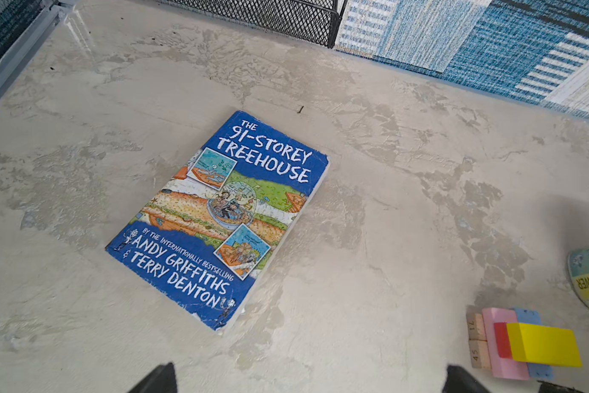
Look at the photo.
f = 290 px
Question: Can you tell me whether the blue paperback at column 223, row 219 or the tower at column 510, row 363 is farther from the gripper's fingertips?
Answer: The tower

Question: Tell me the move, in the camera's own directions (left/right, up/down, forward/back), that brings the red block at column 500, row 340 to where the tower at column 510, row 363 is.
Answer: 9mm right / 19mm down / 3mm back

